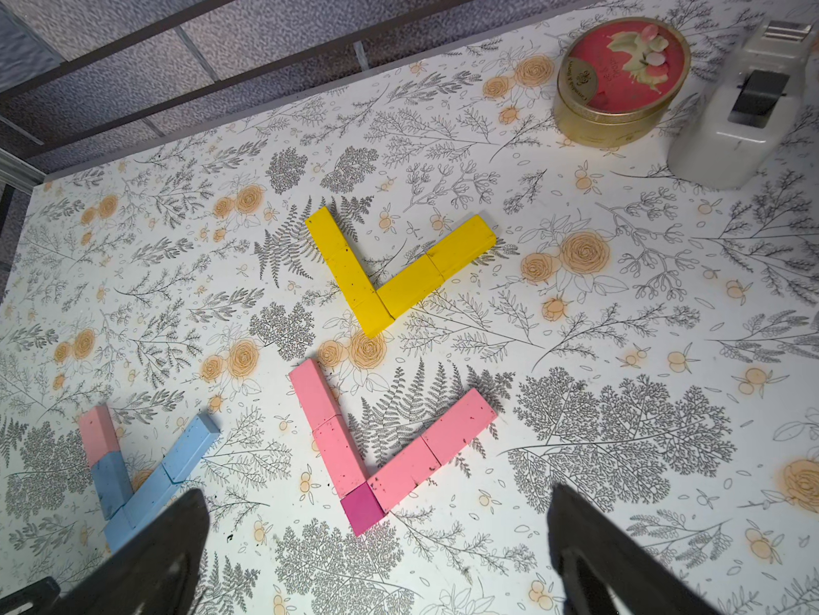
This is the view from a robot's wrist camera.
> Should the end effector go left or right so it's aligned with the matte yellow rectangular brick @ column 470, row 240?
Right.
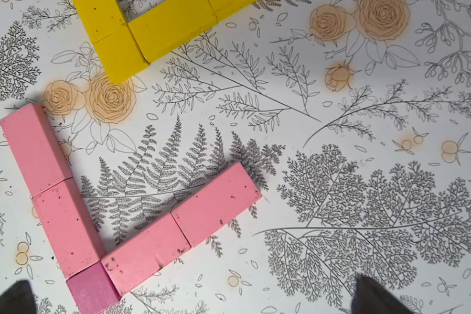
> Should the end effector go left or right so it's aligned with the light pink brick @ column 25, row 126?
Left.
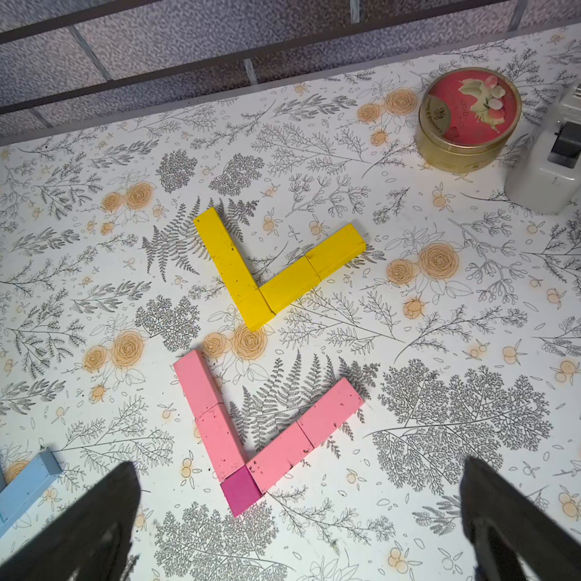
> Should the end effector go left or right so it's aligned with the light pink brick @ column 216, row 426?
Left.
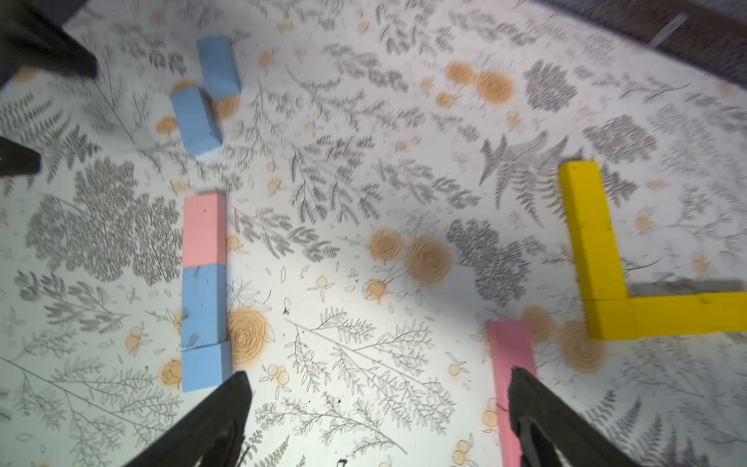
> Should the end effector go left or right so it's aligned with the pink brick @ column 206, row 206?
Left.
